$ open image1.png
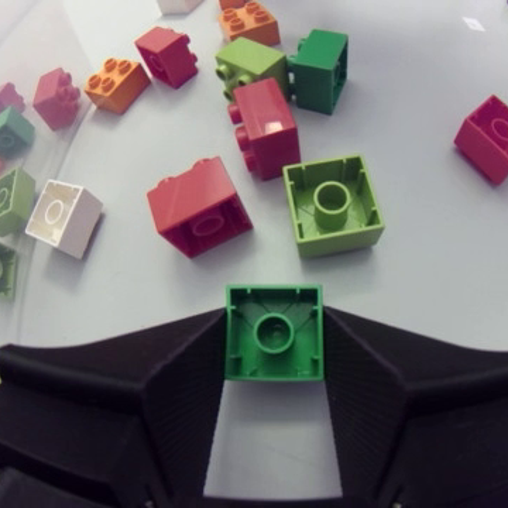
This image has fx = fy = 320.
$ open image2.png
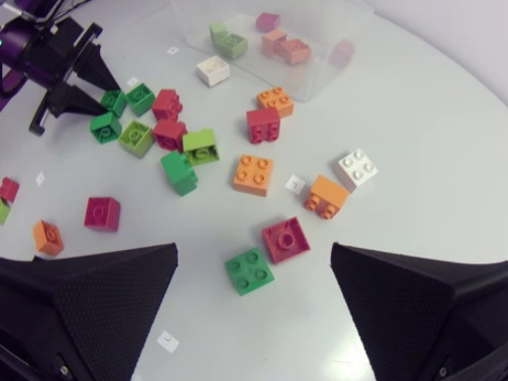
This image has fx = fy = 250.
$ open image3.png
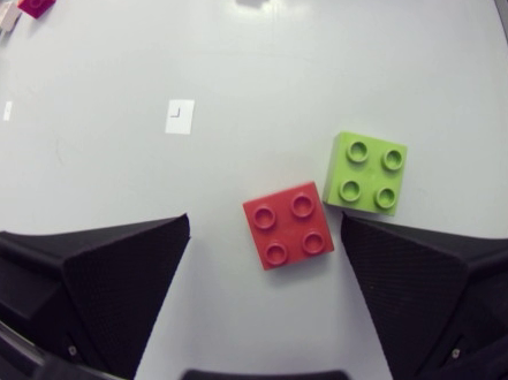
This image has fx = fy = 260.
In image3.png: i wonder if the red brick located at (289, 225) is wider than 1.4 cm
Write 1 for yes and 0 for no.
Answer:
1
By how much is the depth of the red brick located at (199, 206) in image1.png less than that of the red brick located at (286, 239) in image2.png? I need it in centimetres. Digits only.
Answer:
10.3
